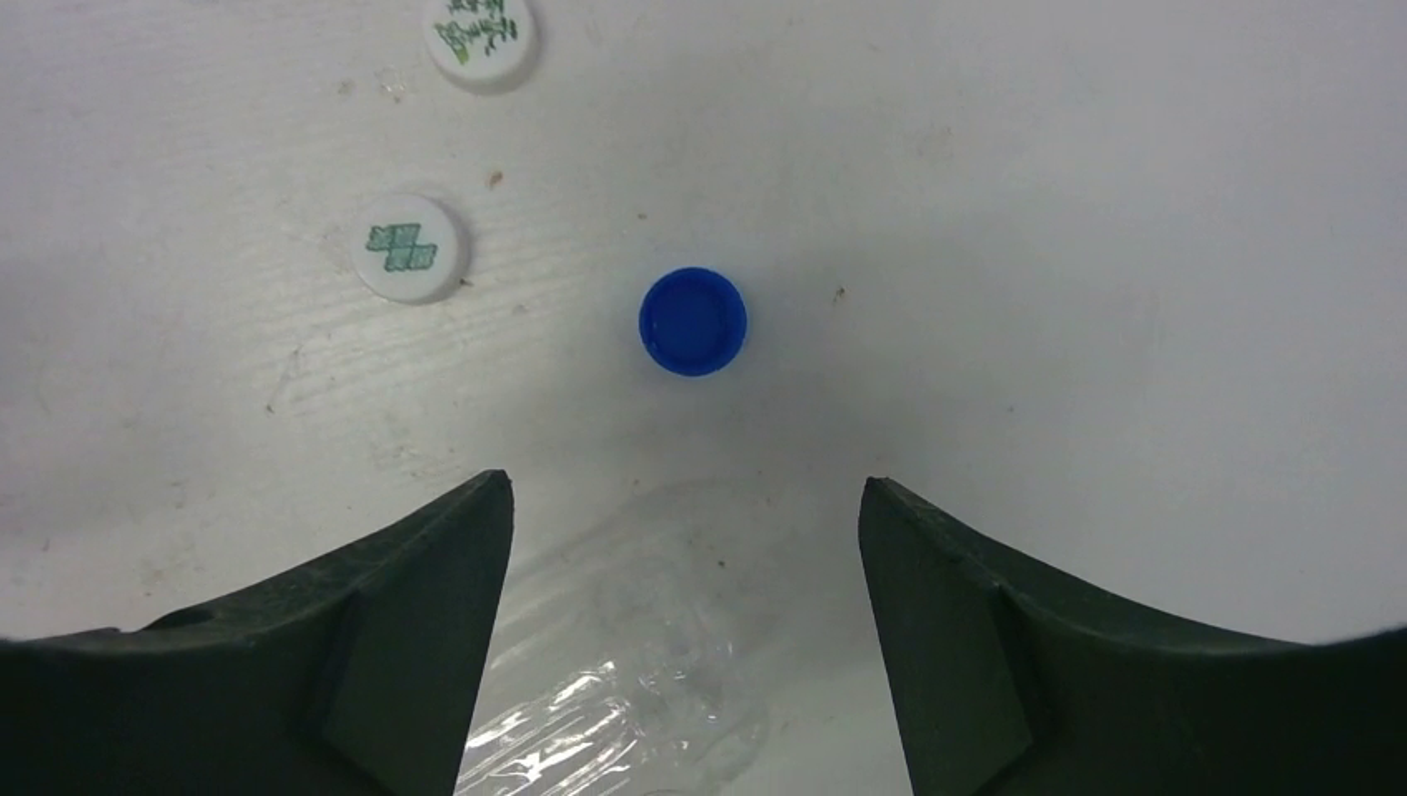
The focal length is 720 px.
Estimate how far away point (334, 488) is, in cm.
20.5
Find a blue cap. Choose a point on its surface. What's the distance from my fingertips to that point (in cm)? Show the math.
Where the fingertips would meet: pixel (683, 485), depth ≈ 14.9 cm
Blue cap: pixel (694, 322), depth ≈ 20.6 cm
Ahead = object depth - fingertip depth = 20.6 - 14.9 = 5.7 cm
Right of the fingertips ≈ 0.2 cm
Down from the fingertips ≈ -3.9 cm
Total distance = √(ahead² + right² + down²) = √(5.7² + 0.2² + (-3.9)²) = 6.9 cm
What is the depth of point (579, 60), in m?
0.202
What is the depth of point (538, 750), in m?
0.220
